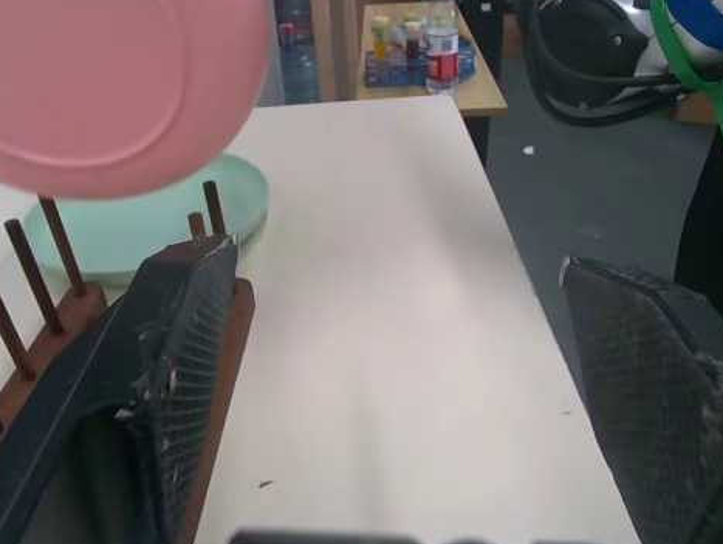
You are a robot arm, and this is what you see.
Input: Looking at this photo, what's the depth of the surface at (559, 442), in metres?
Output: 0.300 metres.
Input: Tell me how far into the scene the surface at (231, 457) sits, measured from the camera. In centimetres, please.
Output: I'd say 30.8 centimetres.
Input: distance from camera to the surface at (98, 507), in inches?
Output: 2.5 inches, roughly.
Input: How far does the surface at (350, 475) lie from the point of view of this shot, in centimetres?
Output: The camera is 29.5 centimetres from the surface at (350, 475).
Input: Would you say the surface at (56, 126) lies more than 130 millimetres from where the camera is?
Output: yep
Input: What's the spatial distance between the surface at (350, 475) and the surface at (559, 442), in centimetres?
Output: Close to 10.2 centimetres.
